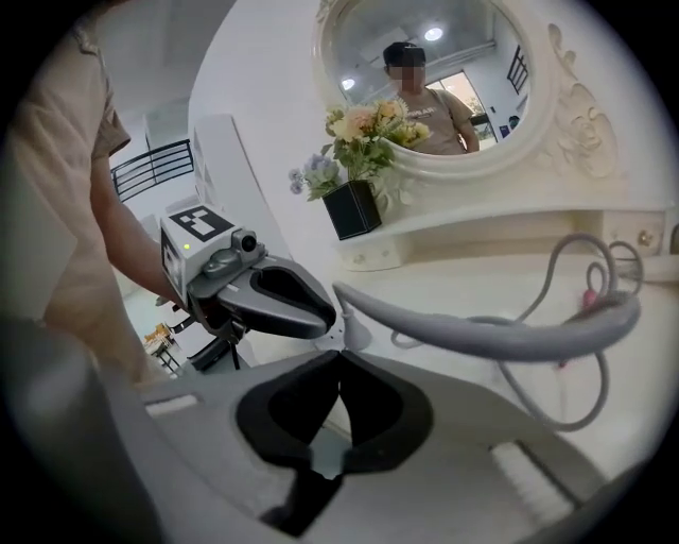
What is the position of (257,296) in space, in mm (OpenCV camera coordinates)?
(-78, 25, 142)

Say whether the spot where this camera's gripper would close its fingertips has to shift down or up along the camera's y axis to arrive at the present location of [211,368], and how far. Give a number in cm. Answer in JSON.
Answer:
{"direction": "down", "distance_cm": 113.4}

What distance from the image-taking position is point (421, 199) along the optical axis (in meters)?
0.339

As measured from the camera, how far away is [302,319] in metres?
0.136

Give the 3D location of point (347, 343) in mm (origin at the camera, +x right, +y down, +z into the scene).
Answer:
(8, 73, 152)

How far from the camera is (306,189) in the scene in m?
0.484

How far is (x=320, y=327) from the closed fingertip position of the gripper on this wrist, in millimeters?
32

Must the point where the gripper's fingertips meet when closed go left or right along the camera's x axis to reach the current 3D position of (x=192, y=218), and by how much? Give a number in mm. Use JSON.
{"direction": "left", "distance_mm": 142}

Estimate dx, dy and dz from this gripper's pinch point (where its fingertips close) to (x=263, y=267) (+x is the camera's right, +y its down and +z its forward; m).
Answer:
(-0.082, -0.057, 0.072)

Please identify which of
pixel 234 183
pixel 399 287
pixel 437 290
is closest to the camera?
pixel 437 290

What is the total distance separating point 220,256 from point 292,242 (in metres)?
0.834

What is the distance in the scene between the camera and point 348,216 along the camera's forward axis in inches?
14.15

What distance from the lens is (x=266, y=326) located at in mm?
137

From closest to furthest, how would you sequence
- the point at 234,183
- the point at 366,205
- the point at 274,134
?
the point at 366,205 → the point at 274,134 → the point at 234,183

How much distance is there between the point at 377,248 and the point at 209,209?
31.1cm

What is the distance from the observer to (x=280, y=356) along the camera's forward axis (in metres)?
0.233

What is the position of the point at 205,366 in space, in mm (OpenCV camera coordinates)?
(-1596, 1137, 1412)

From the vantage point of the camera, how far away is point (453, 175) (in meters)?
0.266

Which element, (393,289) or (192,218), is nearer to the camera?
(192,218)

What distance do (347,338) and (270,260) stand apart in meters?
0.131

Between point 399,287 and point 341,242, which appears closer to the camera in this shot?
point 399,287

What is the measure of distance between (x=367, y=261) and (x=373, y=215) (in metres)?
0.118

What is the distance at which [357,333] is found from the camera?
14.7 centimetres

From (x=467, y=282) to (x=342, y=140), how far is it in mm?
362

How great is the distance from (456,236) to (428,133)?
0.260 m

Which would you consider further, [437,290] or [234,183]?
[234,183]

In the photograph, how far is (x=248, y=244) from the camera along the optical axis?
0.549ft
